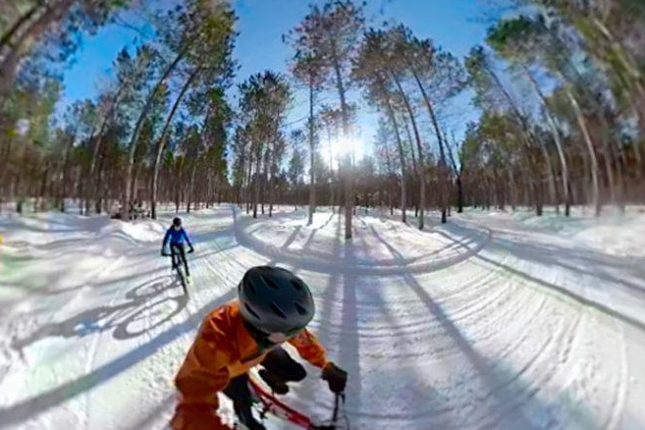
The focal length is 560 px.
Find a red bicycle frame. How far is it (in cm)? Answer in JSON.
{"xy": [291, 411], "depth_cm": 235.8}
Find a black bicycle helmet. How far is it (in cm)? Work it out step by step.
Position in the image: (274, 299)
Endpoints: (241, 282), (312, 318)
Size in the image = √((312 - 241)² + (318 - 282)²) = 80 px
Physical size ≈ 27.5 cm
Depth = focal length × physical size / size in the image = 560 × 27.5 / 80 = 192.5 cm
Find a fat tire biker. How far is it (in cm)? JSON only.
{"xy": [229, 367], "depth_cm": 184.4}
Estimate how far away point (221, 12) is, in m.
1.916
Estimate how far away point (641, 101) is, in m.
1.574
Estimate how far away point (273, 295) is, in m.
1.895
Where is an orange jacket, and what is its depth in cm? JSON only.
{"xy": [215, 374], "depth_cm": 176.8}
